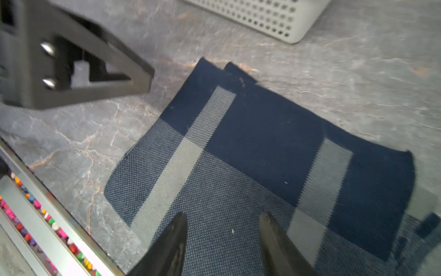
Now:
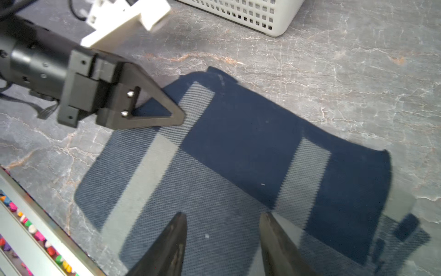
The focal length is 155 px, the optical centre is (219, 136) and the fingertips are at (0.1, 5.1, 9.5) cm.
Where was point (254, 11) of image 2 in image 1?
[271, 17]
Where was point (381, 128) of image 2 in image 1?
[399, 142]
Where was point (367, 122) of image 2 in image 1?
[384, 136]
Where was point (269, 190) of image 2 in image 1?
[292, 188]
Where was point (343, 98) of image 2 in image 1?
[360, 109]
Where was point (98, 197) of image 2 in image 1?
[127, 194]
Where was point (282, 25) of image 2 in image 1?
[300, 32]
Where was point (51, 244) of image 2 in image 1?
[72, 241]
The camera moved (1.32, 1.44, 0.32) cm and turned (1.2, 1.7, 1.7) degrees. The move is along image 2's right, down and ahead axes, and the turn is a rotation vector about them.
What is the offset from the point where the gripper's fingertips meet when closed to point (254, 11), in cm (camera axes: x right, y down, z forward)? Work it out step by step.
Match in image 1: (271, 17)
Lens distortion: small
Without the rotation = (271, 17) rotated by (-1.2, -1.7, -1.7) degrees = (262, 22)
Parallax in y = 22 - 11 = 11 px
Pixels from centre = 22 - 136 = -114 px
Depth = (focal length · move down - pixels from centre · move ahead) / parallax = (155 · 1.44 - (-114) · 0.32) / 11 = (223.2 - (-36.48)) / 11 = 259.68 / 11 = 23.6 cm
Right of the camera ≈ 5.3 cm
Down from the camera ≈ -17.8 cm
Offset = (right, down, depth) - fingertips = (5.3, -17.8, 23.6) - (0.1, 5.1, 9.5) = (5.2, -22.9, 14.1) cm
Would closing now pinch that exact spot? no
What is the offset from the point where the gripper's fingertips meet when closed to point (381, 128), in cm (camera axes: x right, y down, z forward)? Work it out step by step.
Match in image 1: (399, 142)
Lens distortion: small
Without the rotation = (399, 142) rotated by (-1.2, -1.7, -1.7) degrees = (389, 140)
Parallax in y = 140 - 128 = 12 px
Pixels from centre = 140 - 136 = 4 px
Depth = (focal length · move down - pixels from centre · move ahead) / parallax = (155 · 1.44 - 4 · 0.32) / 12 = (223.2 - 1.28) / 12 = 221.92 / 12 = 18.5 cm
Right of the camera = (x - centre x) · depth / focal length = (381 - 219) · 18.5 / 155 = 19.3 cm
Down from the camera = (y - centre y) · depth / focal length = (128 - 136) · 18.5 / 155 = -1.0 cm
Offset = (right, down, depth) - fingertips = (19.3, -1.0, 18.5) - (0.1, 5.1, 9.5) = (19.2, -6.1, 9.0) cm
Would closing now pinch that exact spot? no
